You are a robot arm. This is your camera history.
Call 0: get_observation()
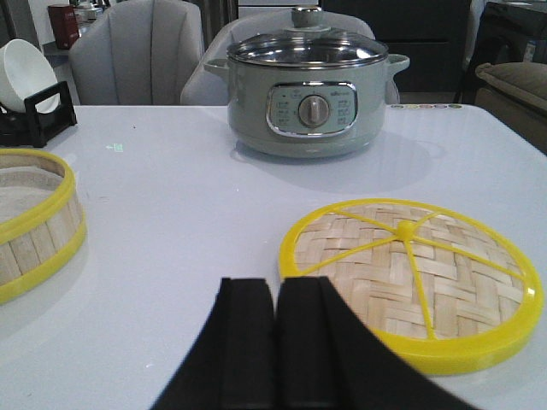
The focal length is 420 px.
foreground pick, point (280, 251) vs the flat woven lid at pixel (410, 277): the flat woven lid at pixel (410, 277)
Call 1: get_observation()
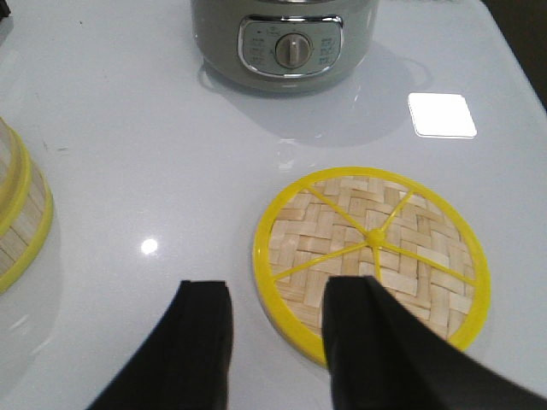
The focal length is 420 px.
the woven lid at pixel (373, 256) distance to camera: 37.8 cm
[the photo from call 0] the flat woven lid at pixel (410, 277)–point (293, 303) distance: 25.5 cm
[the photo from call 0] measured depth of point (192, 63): 137.8 cm
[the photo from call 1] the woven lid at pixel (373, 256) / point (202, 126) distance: 26.6 cm
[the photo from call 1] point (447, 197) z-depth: 47.0 cm
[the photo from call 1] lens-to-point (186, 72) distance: 58.3 cm
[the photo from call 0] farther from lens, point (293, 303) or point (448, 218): point (448, 218)
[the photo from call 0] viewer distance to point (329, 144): 57.3 cm
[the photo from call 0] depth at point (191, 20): 141.2 cm
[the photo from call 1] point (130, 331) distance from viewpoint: 36.6 cm
